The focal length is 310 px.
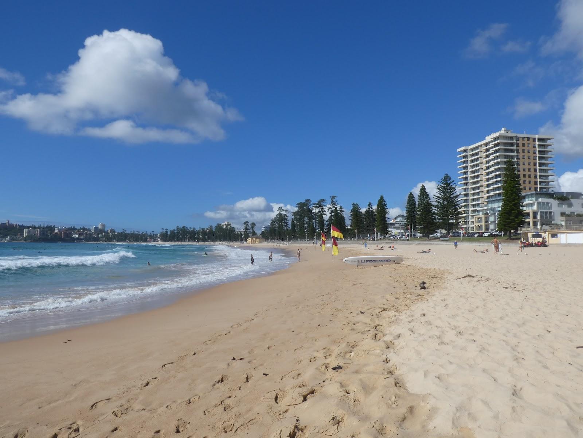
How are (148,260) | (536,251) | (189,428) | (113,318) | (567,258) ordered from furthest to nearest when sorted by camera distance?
(148,260) > (536,251) > (567,258) > (113,318) > (189,428)

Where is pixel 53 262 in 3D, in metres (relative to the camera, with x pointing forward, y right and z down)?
(27.16, -20.61, 3.74)

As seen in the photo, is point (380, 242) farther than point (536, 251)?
Yes

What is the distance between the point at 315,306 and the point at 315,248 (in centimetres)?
5537

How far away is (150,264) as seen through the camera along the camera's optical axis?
95.4 ft

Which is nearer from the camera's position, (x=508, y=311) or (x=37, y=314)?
(x=508, y=311)

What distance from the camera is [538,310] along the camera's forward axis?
5895mm

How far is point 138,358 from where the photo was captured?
199 inches

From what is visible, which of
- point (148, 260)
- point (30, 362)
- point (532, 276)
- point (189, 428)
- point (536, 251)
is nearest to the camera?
point (189, 428)

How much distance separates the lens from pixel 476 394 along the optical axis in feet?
9.70

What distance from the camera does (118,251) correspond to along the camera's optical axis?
5853 centimetres

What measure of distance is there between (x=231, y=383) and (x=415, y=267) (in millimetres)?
14475

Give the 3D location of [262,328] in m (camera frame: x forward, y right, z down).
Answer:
(6.26, -0.58, 2.19)

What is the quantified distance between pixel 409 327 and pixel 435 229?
220 feet

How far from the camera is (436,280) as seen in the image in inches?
438

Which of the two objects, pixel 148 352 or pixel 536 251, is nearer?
pixel 148 352

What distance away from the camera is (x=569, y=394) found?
2863 millimetres

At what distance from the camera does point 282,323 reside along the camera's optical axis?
6.57 meters

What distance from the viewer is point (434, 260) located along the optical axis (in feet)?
66.9

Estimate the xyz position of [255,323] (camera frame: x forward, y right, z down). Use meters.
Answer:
(6.70, -0.76, 2.24)

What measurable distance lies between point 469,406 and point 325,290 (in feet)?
26.4

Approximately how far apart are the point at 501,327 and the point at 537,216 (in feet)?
248

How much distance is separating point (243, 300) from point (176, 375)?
236 inches
